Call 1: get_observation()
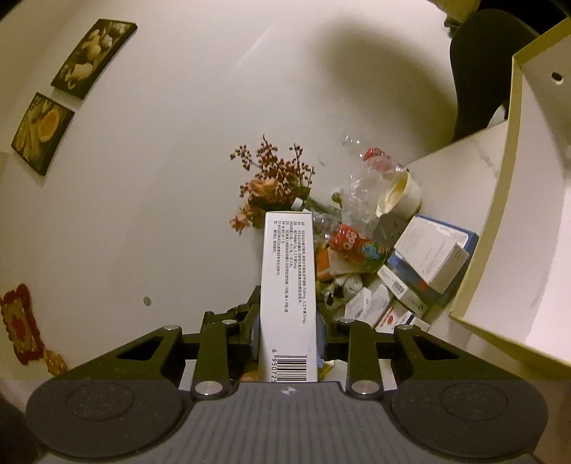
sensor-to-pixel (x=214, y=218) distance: 76.7 cm
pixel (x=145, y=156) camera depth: 73.3 cm
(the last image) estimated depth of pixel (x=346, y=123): 76.5 cm
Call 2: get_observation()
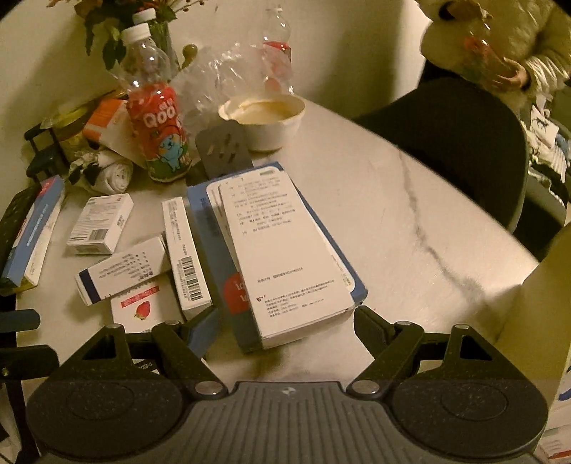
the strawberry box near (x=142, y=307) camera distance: 18.2 cm
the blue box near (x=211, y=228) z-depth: 22.5 cm
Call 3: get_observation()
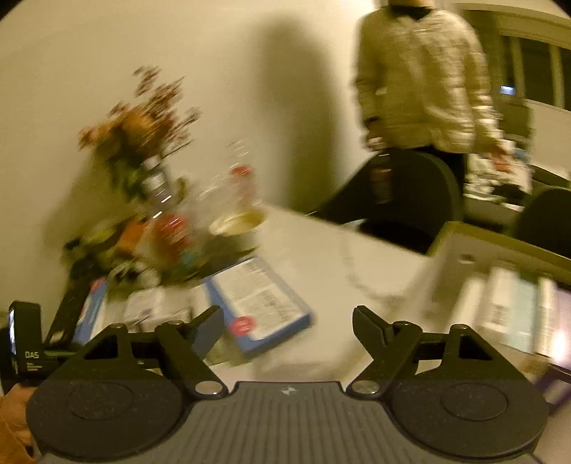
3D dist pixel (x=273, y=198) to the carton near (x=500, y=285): 76.9 cm
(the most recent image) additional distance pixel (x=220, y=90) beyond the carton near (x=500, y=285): 41.5 cm
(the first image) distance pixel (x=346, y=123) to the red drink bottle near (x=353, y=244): 46.1 cm
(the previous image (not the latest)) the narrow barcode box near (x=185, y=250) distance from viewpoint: 18.6 cm
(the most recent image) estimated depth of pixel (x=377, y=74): 73.1 cm
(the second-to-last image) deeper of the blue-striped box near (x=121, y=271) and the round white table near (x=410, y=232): The round white table
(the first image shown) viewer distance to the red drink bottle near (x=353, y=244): 52.1 cm
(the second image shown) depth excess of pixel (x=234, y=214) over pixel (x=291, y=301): 4.0 cm
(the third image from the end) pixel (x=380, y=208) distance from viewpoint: 57.4 cm
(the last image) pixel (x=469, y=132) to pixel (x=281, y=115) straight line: 61.6 cm
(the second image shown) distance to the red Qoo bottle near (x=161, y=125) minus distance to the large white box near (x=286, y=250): 6.3 cm
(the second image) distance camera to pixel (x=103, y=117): 27.4 cm
